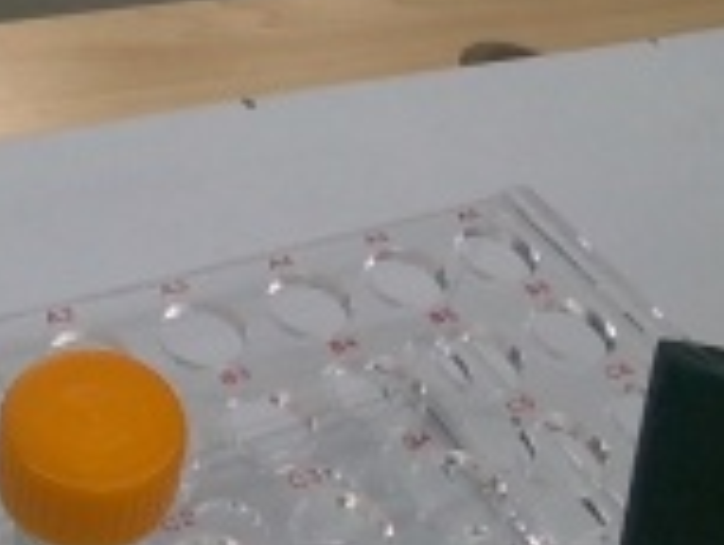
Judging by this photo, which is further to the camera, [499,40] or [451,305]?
[499,40]

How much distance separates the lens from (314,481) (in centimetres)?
17.5

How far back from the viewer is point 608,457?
0.200 meters

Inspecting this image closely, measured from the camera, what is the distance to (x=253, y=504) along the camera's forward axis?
0.167m

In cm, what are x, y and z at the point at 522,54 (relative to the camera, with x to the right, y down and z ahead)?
(6.8, -9.6, 50.2)

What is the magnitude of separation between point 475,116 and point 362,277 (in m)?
0.210

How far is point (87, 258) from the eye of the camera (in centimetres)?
30.0

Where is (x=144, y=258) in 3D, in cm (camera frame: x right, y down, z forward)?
(-6.5, -0.5, 30.6)

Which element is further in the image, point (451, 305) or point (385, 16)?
point (385, 16)

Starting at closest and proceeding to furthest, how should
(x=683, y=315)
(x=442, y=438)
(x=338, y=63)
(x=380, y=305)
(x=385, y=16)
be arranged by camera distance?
(x=442, y=438) < (x=380, y=305) < (x=683, y=315) < (x=338, y=63) < (x=385, y=16)

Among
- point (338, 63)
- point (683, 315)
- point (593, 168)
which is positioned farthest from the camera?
point (338, 63)

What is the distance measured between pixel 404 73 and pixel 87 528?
382 millimetres

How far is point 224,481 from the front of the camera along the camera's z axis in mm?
169

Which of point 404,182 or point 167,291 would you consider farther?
point 404,182

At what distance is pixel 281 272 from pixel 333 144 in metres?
0.171

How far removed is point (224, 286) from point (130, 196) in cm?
13.4

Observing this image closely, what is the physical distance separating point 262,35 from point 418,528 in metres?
0.325

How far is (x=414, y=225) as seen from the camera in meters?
0.234

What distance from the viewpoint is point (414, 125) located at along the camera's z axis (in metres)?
0.397

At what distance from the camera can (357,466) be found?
0.180 m

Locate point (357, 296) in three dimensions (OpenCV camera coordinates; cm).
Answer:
(-0.2, 0.5, 21.1)

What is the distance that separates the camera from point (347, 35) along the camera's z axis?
0.478 meters
